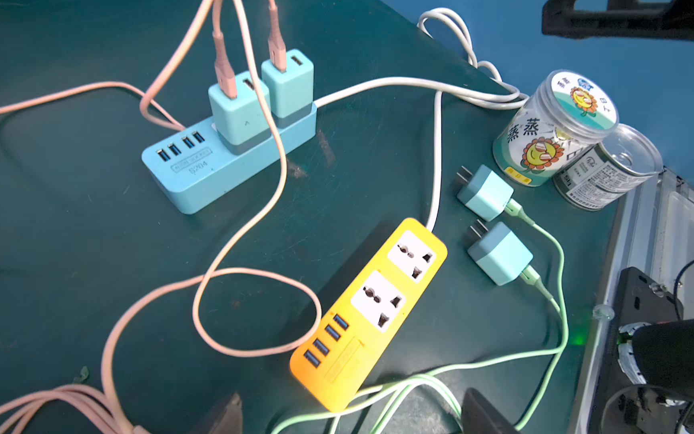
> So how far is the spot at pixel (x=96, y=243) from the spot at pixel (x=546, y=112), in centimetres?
42.3 centimeters
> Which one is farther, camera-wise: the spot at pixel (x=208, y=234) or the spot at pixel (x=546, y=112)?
The spot at pixel (x=546, y=112)
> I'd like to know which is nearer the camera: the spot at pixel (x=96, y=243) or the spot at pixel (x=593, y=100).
The spot at pixel (x=96, y=243)
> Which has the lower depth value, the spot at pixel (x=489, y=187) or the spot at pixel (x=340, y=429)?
The spot at pixel (x=340, y=429)
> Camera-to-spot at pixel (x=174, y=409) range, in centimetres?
17.0 centimeters
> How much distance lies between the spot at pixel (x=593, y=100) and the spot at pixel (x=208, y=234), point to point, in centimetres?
39.6 centimeters
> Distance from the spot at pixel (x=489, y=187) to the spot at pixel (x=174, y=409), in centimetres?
32.8 centimeters
